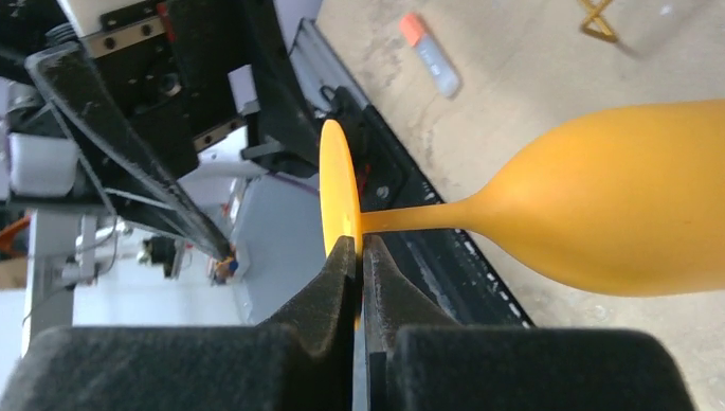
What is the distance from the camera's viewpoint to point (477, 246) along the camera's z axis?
42.5cm

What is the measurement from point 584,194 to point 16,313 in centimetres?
307.3

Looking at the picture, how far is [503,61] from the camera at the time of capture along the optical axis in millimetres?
402

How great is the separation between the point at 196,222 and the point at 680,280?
204 mm

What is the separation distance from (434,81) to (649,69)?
0.713ft

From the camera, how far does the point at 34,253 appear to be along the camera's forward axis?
101.7cm

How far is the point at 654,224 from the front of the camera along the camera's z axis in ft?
0.478

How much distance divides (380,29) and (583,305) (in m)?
0.395

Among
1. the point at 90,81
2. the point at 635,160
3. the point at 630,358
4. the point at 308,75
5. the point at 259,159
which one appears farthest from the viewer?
the point at 308,75

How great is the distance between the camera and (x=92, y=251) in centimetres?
112.7

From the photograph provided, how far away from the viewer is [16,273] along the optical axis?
108.36 inches

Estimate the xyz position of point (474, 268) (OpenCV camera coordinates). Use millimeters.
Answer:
(103, 58, 423)

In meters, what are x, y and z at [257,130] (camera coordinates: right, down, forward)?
(-0.110, -0.079, 0.483)

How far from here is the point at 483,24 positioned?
422mm

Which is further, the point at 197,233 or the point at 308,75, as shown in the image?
the point at 308,75

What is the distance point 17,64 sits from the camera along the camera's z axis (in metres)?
0.272

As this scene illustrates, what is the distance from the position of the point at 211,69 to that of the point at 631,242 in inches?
9.18

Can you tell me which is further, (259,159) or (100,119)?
(259,159)

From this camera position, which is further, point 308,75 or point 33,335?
point 33,335

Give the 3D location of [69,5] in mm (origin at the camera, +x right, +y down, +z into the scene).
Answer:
(-140, -95, 215)

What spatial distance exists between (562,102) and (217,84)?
0.837 ft

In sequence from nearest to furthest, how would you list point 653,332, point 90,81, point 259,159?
1. point 90,81
2. point 653,332
3. point 259,159

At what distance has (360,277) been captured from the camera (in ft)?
0.376
